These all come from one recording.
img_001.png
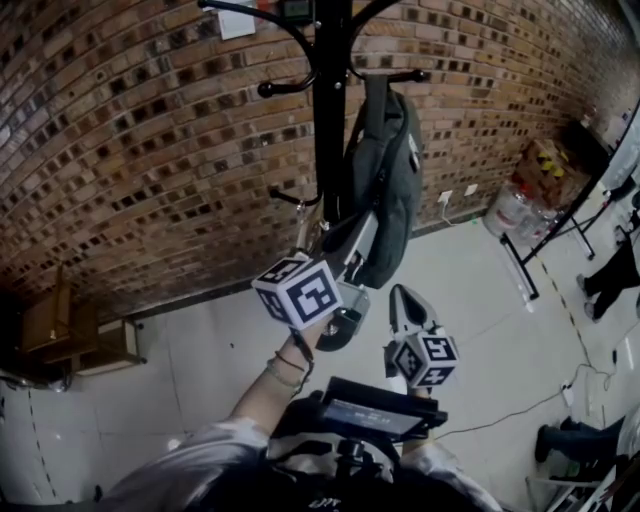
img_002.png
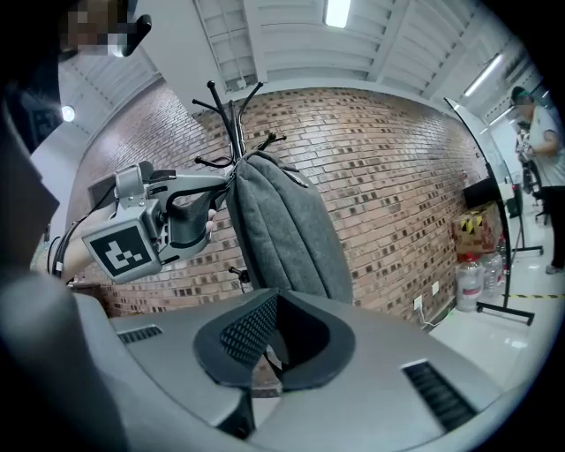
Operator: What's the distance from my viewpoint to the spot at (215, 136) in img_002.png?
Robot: 87.1 cm
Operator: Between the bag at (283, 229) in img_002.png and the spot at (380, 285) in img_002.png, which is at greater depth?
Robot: The spot at (380, 285) in img_002.png
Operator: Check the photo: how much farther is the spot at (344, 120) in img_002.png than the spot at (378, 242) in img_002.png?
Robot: 16.3 cm
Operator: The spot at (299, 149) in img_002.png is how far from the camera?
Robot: 82.3 cm
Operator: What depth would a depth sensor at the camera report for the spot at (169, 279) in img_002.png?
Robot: 70.0 cm
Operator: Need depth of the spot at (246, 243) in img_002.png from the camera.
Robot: 18.3 cm
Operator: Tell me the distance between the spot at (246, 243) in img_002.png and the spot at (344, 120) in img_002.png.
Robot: 125.4 cm
